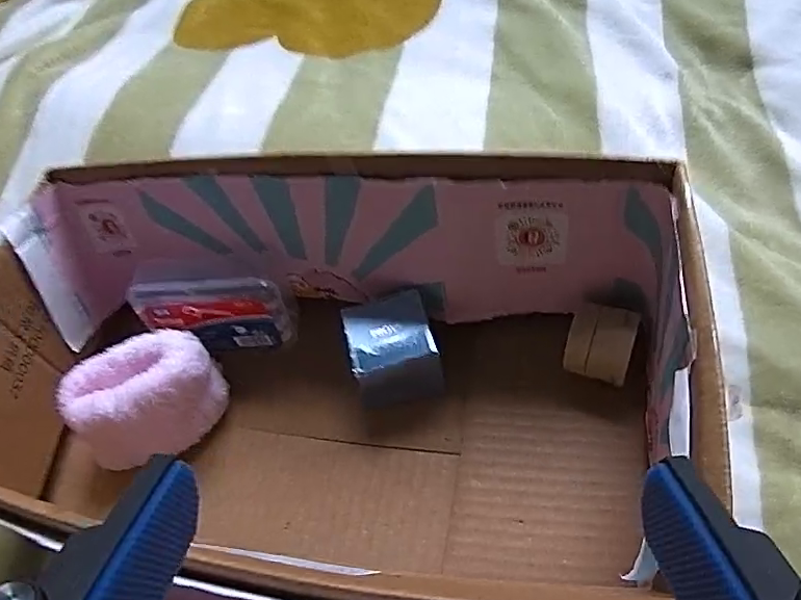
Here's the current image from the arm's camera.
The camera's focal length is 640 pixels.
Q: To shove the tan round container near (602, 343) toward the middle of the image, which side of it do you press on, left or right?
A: Right
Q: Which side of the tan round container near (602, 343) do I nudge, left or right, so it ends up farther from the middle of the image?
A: Left
